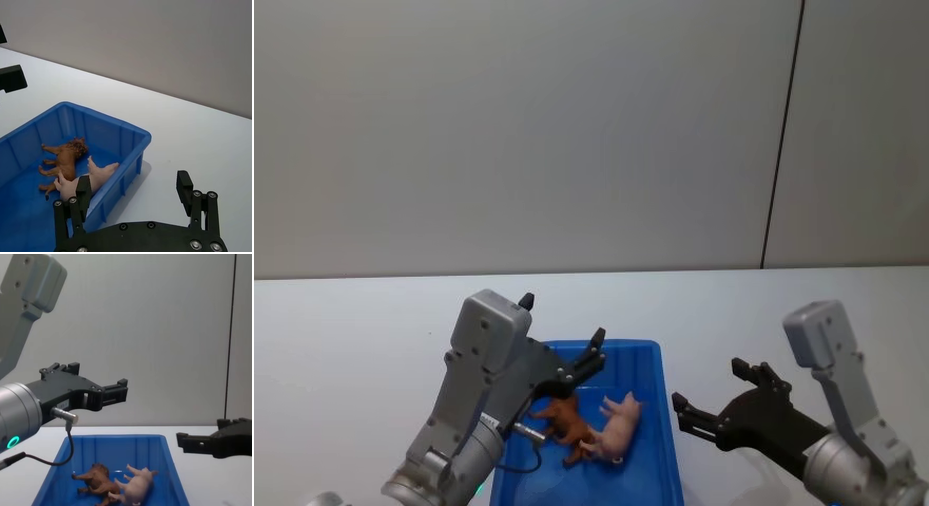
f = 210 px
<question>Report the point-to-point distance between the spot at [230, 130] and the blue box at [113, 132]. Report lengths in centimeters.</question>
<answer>approx. 25.9 cm</answer>
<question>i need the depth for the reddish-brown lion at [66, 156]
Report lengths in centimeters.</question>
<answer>approx. 32.1 cm</answer>
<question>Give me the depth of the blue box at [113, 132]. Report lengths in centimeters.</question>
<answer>approx. 33.5 cm</answer>
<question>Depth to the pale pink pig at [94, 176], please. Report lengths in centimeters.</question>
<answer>approx. 28.5 cm</answer>
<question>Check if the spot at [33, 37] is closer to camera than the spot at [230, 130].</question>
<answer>nope</answer>
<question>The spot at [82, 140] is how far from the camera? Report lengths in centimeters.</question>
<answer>approx. 35.5 cm</answer>
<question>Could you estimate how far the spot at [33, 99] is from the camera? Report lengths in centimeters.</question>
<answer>approx. 51.0 cm</answer>
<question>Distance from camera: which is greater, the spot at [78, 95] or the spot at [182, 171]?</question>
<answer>the spot at [78, 95]</answer>
